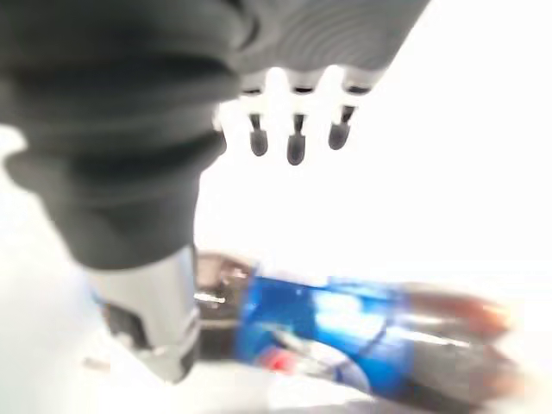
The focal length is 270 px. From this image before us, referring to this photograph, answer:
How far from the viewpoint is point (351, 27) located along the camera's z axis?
6.9cm

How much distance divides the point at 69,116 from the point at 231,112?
14.4cm

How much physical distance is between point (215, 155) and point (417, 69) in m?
0.148

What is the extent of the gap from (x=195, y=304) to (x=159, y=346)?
1.5cm

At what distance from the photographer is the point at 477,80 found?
148mm

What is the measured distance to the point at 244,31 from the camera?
0.184 ft

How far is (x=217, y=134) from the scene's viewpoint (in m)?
0.061

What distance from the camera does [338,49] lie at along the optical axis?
77mm

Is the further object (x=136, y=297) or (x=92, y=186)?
(x=136, y=297)

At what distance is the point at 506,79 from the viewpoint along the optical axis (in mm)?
145

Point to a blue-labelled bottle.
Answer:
[345,332]

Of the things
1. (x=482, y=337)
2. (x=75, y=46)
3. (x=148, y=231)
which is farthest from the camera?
(x=482, y=337)

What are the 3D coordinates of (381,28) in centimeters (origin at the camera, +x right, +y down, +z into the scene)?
(3.1, -5.0, 7.1)

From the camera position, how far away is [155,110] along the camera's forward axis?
0.155ft

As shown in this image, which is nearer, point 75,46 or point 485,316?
point 75,46

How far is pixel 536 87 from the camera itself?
0.469ft

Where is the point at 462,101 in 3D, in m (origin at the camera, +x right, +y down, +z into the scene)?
(0.112, -0.066, 0.153)

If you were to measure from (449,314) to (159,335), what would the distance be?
13.7 cm
